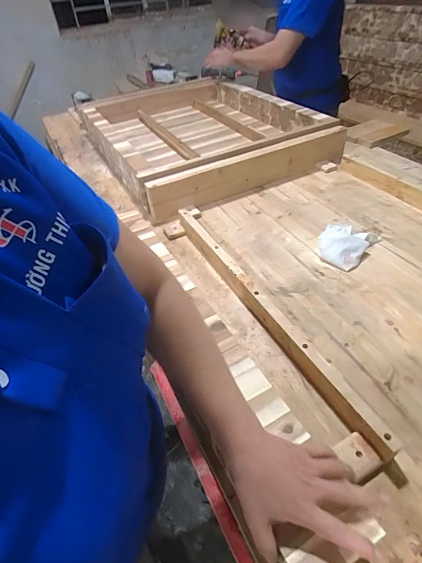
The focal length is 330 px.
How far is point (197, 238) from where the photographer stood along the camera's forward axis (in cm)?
84.5

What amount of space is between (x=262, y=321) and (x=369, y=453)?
271mm

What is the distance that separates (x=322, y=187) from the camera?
1.016 metres

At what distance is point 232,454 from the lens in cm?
34.2

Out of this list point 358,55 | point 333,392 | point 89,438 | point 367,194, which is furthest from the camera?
point 358,55

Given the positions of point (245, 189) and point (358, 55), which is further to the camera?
point (358, 55)

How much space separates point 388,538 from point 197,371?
318 mm

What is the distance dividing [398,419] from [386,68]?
6.687 feet

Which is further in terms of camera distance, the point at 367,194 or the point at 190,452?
the point at 190,452

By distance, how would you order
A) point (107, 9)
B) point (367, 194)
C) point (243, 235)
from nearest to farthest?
point (243, 235)
point (367, 194)
point (107, 9)

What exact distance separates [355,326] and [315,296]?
10.1 cm

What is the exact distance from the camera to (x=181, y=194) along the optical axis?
0.937m

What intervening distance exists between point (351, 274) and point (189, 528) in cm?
96.7

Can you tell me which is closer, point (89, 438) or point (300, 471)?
point (89, 438)

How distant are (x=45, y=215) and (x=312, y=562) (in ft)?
1.293

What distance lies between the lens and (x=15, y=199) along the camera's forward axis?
0.207m

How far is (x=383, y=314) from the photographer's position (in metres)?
0.658

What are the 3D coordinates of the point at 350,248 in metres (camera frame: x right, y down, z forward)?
(0.316, -0.074, 0.755)

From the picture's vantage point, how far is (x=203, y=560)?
1.028 m

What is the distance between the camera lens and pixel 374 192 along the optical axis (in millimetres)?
975

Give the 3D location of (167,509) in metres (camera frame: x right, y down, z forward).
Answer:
(-0.146, 0.769, 1.126)

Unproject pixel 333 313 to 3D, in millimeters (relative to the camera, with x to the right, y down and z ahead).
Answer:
(243, 63, 664)

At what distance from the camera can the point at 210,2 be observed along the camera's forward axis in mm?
2233
